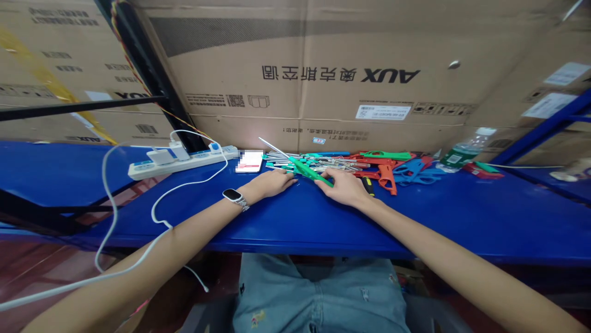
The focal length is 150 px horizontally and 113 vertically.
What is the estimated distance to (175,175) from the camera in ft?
1.48

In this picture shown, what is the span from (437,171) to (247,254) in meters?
0.70

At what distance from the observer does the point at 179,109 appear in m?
0.45

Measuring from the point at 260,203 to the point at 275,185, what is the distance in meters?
0.07

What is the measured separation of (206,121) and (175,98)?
99mm

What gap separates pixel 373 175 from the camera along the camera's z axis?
44.3 centimetres

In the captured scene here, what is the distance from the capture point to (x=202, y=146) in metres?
0.56

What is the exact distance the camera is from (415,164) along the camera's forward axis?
0.47 meters

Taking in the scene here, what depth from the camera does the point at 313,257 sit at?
67.2 centimetres

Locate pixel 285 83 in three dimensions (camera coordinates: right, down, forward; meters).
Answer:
(-0.039, -0.288, 0.388)

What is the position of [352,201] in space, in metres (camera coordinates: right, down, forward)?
(0.102, 0.091, 0.290)

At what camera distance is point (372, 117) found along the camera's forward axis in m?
0.45

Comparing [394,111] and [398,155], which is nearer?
[394,111]

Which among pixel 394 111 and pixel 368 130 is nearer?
pixel 394 111

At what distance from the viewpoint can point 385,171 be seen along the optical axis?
17.34 inches

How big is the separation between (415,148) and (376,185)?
298mm

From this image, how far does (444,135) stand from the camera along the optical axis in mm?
494

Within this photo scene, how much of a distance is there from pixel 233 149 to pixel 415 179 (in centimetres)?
58.2

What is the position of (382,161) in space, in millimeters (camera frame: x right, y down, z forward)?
(272, -22, 489)

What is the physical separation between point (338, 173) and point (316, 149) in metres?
0.25
